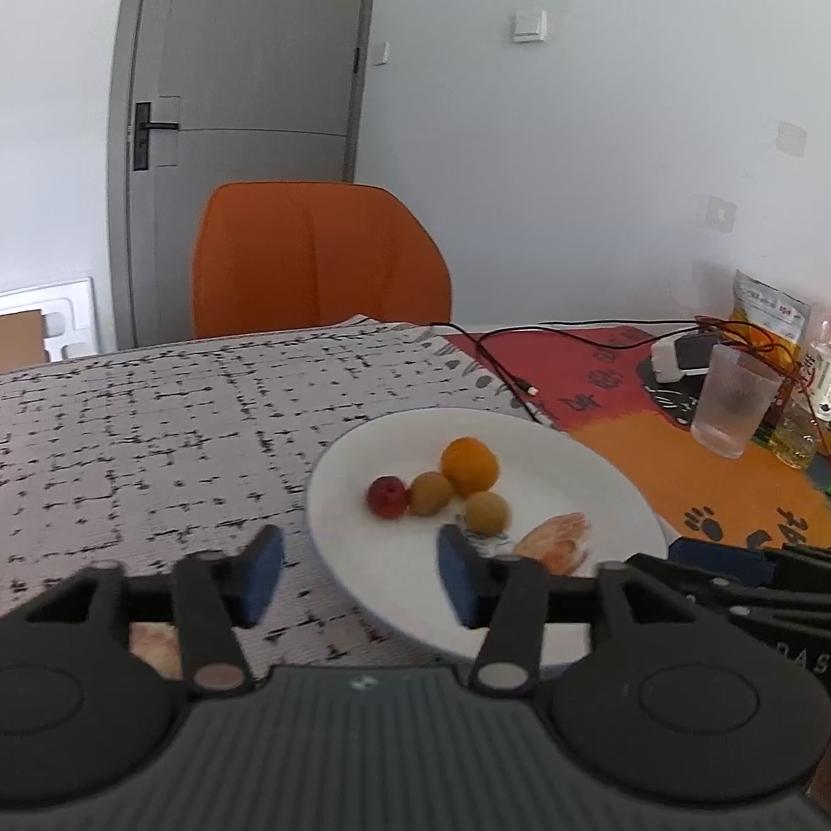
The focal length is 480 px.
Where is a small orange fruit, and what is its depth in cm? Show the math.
Location: (469, 466)
Edges: (449, 480), (490, 451)
Apparent size = √((490 − 449)² + (480 − 451)²) = 50 px
Real size ≈ 3.2 cm
Depth = focal length × real size ÷ apparent size = 480 × 3.2 ÷ 50 = 30.7 cm
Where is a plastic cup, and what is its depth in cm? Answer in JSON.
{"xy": [740, 387], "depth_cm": 37.0}
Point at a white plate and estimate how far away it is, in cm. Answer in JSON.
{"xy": [379, 560], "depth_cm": 25.0}
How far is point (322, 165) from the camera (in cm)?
157.9
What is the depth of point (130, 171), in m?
1.277
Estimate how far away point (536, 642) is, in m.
0.067
